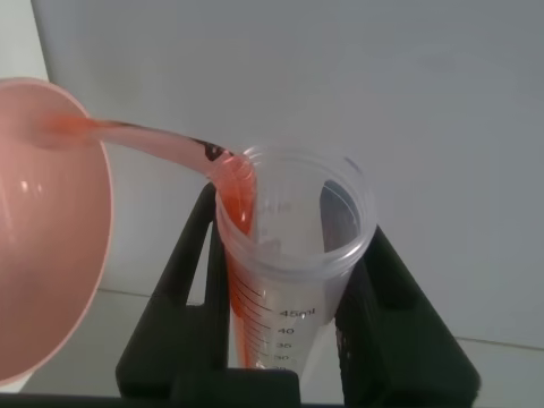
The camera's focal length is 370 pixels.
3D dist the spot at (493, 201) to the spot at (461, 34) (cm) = 12.8
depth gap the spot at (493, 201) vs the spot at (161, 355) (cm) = 22.4
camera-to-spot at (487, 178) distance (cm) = 28.6
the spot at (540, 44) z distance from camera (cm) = 24.0
